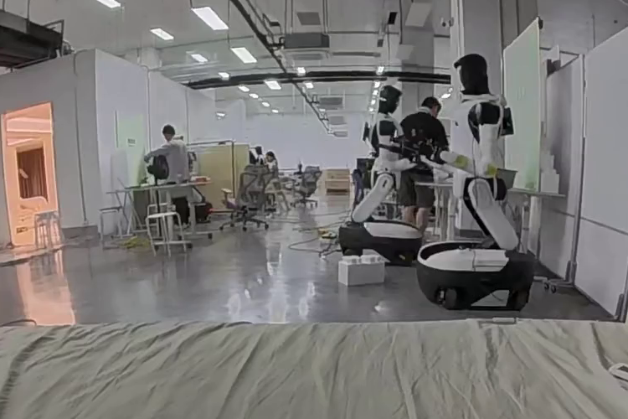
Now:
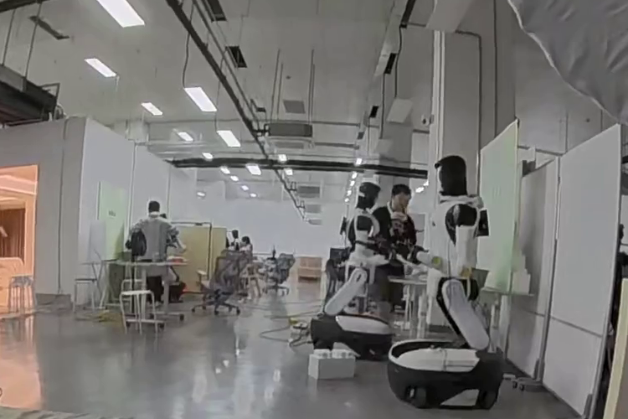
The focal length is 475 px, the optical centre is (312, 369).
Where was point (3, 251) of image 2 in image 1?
[26, 192]
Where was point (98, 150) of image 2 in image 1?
[110, 81]
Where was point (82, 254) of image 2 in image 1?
[105, 184]
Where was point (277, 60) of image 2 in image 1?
out of view
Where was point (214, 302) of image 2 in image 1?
[242, 219]
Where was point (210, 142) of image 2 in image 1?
[225, 61]
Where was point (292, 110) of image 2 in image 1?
[307, 22]
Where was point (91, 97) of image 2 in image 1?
[98, 29]
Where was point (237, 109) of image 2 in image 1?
[250, 25]
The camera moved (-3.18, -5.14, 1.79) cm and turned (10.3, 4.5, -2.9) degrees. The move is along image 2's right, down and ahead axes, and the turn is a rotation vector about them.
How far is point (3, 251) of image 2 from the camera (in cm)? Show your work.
Match in image 1: (26, 192)
Lens distortion: too large to triangulate
Estimated depth ≈ 641.7 cm
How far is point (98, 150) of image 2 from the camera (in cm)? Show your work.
Match in image 1: (110, 81)
Lens distortion: too large to triangulate
Estimated depth ≈ 641.5 cm
